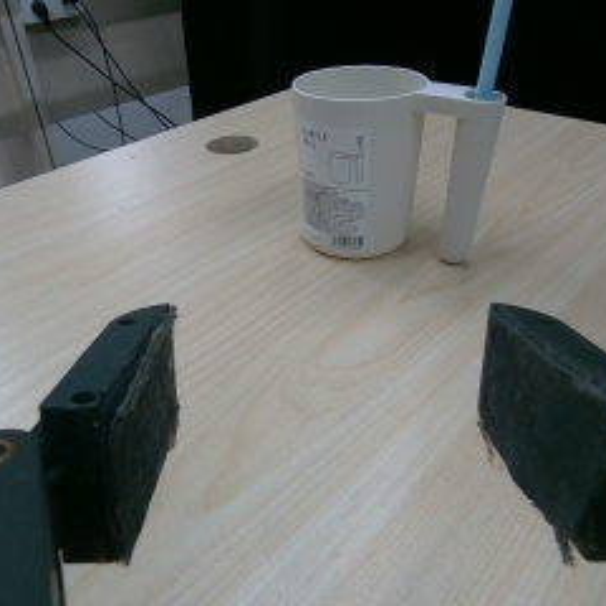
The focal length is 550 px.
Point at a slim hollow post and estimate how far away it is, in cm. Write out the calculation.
Pixel: (465, 178)
Endpoints: (446, 261), (484, 101)
Apparent size = √((484 − 446)² + (261 − 101)²) = 164 px
True size ≈ 9.3 cm
Distance = focal length × true size ÷ apparent size = 550 × 9.3 ÷ 164 = 31.2 cm
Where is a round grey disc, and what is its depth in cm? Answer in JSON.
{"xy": [233, 145], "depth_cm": 50.6}
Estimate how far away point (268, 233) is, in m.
0.367
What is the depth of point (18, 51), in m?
1.402
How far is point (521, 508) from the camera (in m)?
0.196
